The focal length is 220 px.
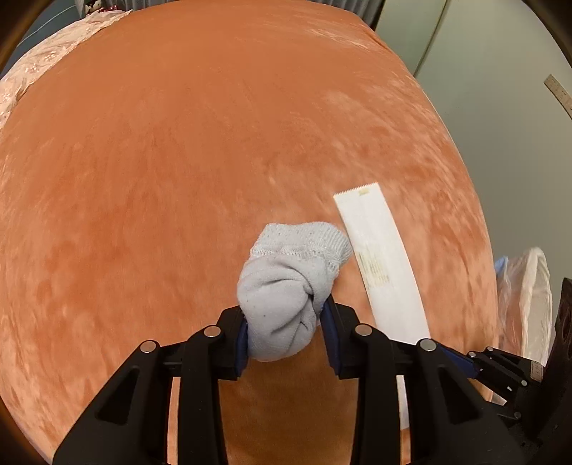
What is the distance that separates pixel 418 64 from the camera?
48.37 inches

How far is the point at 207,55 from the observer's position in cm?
26.3

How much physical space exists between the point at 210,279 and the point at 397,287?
5.71 inches

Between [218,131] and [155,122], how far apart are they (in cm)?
8.2

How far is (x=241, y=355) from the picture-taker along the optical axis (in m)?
0.076

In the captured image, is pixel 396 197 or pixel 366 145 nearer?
pixel 396 197

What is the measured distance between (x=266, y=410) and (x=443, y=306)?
0.569 feet

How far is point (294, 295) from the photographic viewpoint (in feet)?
0.298

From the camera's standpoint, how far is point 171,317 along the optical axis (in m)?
0.127

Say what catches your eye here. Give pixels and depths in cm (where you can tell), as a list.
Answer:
- balled pale grey knitted sock (289, 286): 9.3 cm
- orange plush bed cover (178, 161): 17.6 cm
- clear plastic bag (529, 300)

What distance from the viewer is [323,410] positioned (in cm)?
11.7

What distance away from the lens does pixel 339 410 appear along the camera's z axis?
0.118 metres

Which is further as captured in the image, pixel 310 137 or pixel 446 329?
pixel 310 137

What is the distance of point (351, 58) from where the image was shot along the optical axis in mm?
322

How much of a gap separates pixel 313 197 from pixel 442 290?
15.0cm

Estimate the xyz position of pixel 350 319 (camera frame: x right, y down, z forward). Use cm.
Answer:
(2.8, 3.8, 8.7)

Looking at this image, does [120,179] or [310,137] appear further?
[310,137]

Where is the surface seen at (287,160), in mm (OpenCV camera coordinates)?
(1, -65, 192)
